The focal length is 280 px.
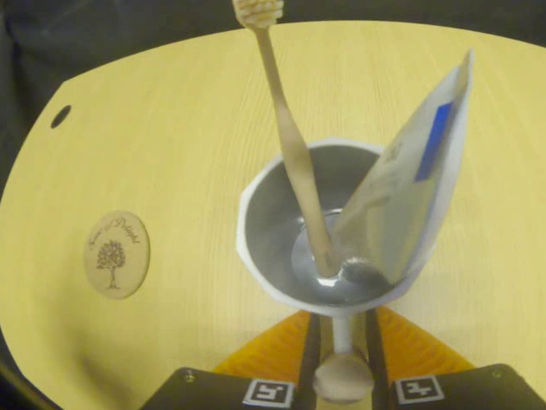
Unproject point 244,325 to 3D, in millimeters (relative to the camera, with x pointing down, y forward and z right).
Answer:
(98, 185, -25)

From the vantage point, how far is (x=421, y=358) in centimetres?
8.2

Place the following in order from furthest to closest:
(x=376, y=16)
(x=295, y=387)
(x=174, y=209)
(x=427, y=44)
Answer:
(x=376, y=16) → (x=427, y=44) → (x=174, y=209) → (x=295, y=387)

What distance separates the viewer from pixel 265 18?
0.07 m

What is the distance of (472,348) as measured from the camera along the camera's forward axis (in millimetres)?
133

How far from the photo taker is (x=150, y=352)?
0.19m

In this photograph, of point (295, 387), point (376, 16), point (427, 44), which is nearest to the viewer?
point (295, 387)

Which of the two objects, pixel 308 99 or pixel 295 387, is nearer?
pixel 295 387

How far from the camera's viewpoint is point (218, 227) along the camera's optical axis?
22.0 centimetres

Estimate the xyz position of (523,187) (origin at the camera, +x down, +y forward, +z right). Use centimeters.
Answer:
(-1.5, 16.4, 21.0)

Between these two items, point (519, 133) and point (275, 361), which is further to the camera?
point (519, 133)

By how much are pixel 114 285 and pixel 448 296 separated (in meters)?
0.28

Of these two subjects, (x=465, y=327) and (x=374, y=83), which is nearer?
(x=465, y=327)

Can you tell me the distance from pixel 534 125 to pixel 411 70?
15.6 cm

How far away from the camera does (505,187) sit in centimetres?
17.0

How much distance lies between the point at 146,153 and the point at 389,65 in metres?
0.29

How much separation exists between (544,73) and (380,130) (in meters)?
0.30

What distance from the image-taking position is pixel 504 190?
17.0 centimetres

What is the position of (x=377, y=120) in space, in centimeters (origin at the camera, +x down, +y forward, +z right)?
(-8.8, 22.8, 9.2)

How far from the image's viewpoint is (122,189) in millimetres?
262

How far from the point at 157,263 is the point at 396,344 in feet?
0.64

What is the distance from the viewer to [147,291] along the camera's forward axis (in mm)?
212

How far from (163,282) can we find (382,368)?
18.6 centimetres
